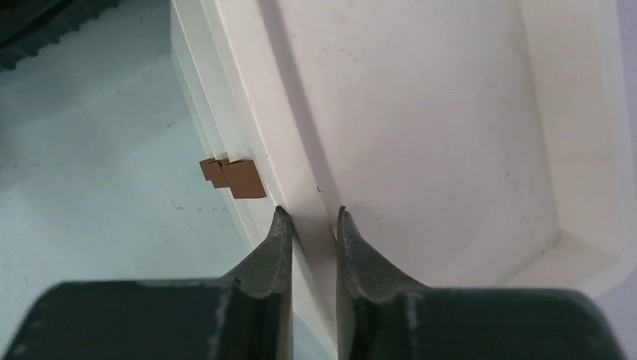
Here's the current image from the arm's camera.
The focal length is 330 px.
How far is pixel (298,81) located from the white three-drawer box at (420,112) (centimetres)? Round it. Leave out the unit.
8
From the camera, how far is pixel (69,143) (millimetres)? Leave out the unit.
303
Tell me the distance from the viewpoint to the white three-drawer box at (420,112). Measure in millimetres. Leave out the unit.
209
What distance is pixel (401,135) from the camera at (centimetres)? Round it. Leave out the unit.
21
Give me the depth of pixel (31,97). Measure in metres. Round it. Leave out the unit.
0.29
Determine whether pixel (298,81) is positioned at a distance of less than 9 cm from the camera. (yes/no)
No.
